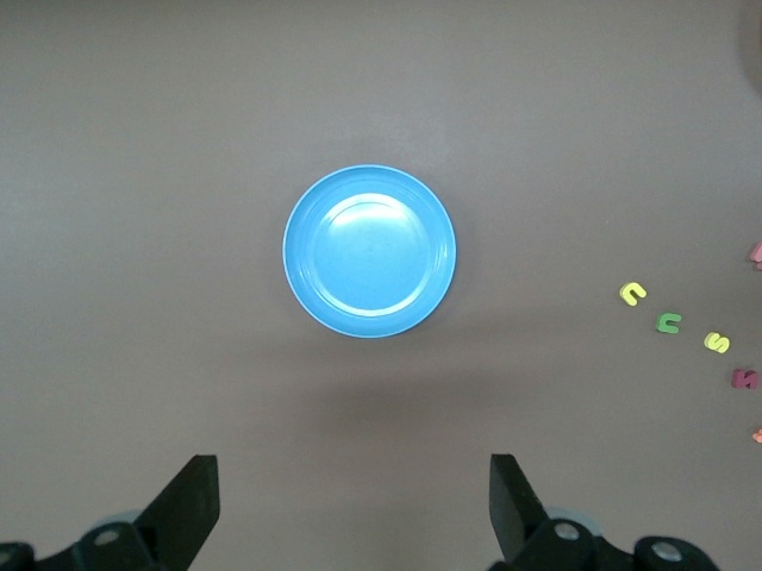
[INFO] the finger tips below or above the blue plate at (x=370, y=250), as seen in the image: below
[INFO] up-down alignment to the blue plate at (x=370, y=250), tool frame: 8 centimetres up
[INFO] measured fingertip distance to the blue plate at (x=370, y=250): 39 centimetres
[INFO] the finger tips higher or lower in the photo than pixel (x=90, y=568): higher
